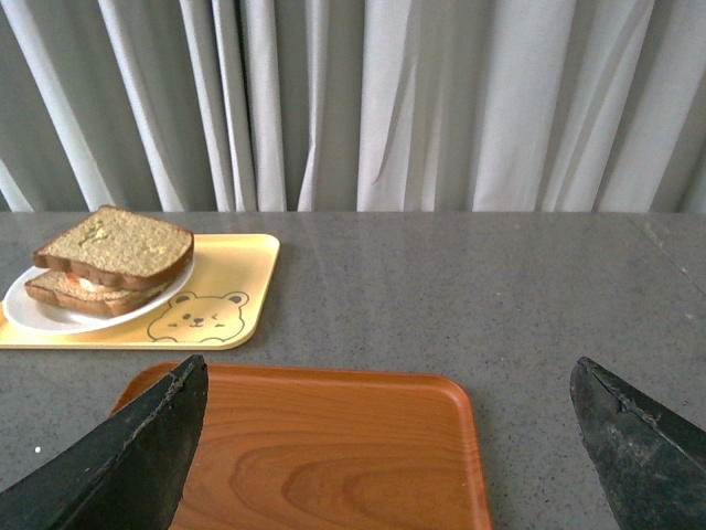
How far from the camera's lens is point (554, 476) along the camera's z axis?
1.076 ft

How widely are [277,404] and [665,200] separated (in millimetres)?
661

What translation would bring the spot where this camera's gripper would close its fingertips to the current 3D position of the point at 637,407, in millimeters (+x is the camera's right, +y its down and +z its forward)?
(44, 3, -21)

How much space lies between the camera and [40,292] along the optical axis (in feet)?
1.579

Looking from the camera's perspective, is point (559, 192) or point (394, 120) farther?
point (559, 192)

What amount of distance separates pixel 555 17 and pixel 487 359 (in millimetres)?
405

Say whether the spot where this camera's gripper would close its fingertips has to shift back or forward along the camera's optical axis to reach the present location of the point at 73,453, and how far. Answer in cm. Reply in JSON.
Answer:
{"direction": "back", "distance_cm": 3.3}

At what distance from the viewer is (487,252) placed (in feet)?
1.959

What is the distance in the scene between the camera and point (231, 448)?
13.80 inches

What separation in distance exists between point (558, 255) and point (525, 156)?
0.485ft

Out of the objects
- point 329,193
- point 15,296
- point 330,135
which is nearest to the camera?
point 15,296

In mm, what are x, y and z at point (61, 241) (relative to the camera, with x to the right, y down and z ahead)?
(-325, -32, 484)

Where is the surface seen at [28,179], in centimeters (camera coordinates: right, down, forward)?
(-53.5, -15.0, 71.6)

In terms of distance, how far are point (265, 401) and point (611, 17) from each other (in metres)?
0.575

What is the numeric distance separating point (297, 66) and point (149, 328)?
38.8 cm

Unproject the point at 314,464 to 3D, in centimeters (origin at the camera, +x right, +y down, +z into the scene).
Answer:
(-2.9, 15.0, 33.8)

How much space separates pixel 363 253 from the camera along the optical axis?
600 millimetres

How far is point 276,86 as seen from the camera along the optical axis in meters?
0.594

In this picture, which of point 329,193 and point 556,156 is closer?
point 556,156

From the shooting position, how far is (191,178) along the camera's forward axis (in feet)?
2.322

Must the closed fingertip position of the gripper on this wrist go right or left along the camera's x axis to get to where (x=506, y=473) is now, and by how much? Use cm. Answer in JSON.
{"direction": "right", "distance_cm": 10.9}

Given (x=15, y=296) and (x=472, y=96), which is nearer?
(x=15, y=296)

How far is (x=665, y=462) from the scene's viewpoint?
0.072 m

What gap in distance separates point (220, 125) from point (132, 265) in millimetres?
271

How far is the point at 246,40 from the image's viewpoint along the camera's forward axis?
0.567 m

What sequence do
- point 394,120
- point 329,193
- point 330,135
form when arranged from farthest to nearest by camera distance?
point 329,193 → point 330,135 → point 394,120

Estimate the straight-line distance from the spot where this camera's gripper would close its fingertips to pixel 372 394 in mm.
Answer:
306
